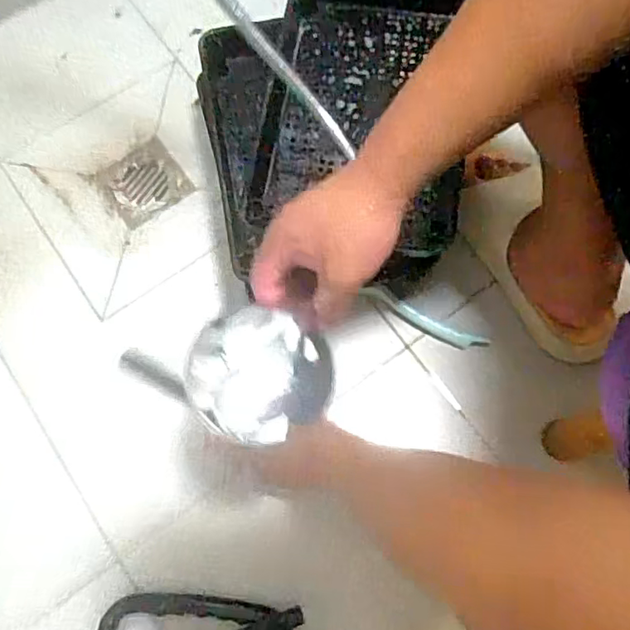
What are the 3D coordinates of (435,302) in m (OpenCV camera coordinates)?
(0.147, -0.015, 0.690)

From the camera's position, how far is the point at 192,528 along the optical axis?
0.617 m

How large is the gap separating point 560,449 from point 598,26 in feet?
1.503

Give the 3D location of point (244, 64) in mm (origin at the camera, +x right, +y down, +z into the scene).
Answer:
(-81, -290, 654)

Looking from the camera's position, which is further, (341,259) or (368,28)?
(368,28)

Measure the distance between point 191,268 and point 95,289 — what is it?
0.400 feet

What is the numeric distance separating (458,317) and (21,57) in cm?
71.6

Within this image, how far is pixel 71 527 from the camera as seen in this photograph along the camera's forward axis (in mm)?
613

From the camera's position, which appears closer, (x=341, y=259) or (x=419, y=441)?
(x=341, y=259)

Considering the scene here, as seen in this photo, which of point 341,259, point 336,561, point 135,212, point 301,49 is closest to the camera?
point 341,259

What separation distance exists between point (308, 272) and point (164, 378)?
0.310m

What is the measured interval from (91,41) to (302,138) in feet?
1.355

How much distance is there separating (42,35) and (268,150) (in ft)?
1.445

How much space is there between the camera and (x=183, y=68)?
0.808 m

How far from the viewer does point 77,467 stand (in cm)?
63.6

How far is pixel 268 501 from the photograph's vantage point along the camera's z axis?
620 millimetres

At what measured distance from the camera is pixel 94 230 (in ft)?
2.384

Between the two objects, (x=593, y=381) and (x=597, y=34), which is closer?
(x=597, y=34)

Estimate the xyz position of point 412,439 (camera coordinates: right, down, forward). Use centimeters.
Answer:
(11.4, 14.6, 66.1)

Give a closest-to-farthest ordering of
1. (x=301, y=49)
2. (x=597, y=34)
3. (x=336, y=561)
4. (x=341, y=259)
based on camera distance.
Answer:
(x=597, y=34) < (x=341, y=259) < (x=336, y=561) < (x=301, y=49)

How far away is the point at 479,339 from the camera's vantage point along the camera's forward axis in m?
0.676

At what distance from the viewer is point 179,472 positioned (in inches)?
24.87

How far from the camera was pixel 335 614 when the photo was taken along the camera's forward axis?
57.5cm
